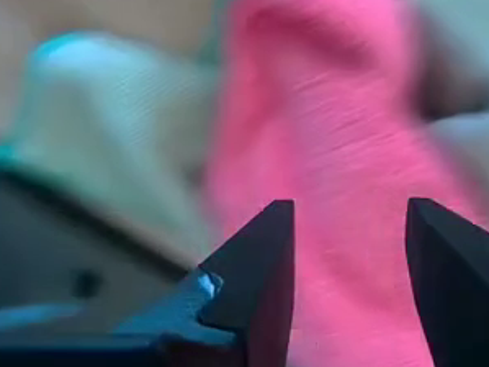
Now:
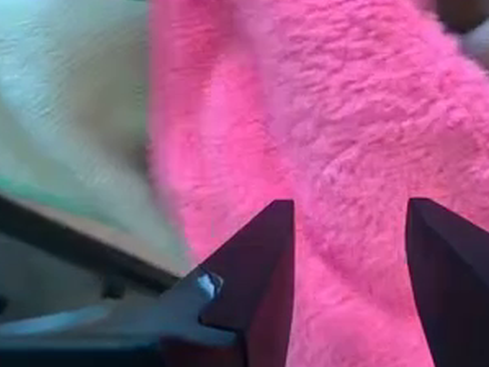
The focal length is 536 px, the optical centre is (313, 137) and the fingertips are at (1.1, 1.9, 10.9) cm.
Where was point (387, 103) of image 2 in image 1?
[378, 162]
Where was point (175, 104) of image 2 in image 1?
[231, 145]
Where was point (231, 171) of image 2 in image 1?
[266, 194]
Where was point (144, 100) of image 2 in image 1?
[207, 140]
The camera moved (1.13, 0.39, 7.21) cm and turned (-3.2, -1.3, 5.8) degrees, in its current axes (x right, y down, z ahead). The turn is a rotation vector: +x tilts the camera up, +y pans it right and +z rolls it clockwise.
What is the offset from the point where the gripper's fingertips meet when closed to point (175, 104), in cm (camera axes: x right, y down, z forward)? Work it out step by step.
In image 1: (231, 145)
Lens distortion: small
Corrected for the turn = (231, 145) rotated by (3.2, 1.3, -5.8) degrees = (243, 123)
Disparity in x = 243 - 175 = 68 px
Pixels from centre = 243 - 313 = -70 px
Depth = (focal length * move right - pixels from centre * move ahead) / disparity = (536 * 1.13 - (-70) * 7.21) / 68 = (605.68 - (-504.7)) / 68 = 1110.38 / 68 = 16.3 cm
Right of the camera = (x - centre x) * depth / focal length = (175 - 313) * 16.3 / 536 = -4.2 cm
Down from the camera = (y - centre y) * depth / focal length = (104 - 137) * 16.3 / 536 = -1.0 cm
Offset = (right, down, depth) - fingertips = (-4.2, -1.0, 16.3) - (1.1, 1.9, 10.9) = (-5.3, -2.9, 5.4) cm
Between the fingers? no
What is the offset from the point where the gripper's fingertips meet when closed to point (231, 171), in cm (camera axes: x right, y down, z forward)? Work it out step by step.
In image 1: (266, 194)
Lens distortion: small
Corrected for the turn = (266, 194) rotated by (3.2, 1.3, -5.8) degrees = (283, 168)
Disparity in x = 283 - 231 = 52 px
Pixels from centre = 283 - 313 = -30 px
Depth = (focal length * move right - pixels from centre * move ahead) / disparity = (536 * 1.13 - (-30) * 7.21) / 52 = (605.68 - (-216.3)) / 52 = 821.98 / 52 = 15.8 cm
Right of the camera = (x - centre x) * depth / focal length = (231 - 313) * 15.8 / 536 = -2.4 cm
Down from the camera = (y - centre y) * depth / focal length = (171 - 137) * 15.8 / 536 = 1.0 cm
Offset = (right, down, depth) - fingertips = (-2.4, 1.0, 15.8) - (1.1, 1.9, 10.9) = (-3.5, -0.9, 4.9) cm
Between the fingers? no
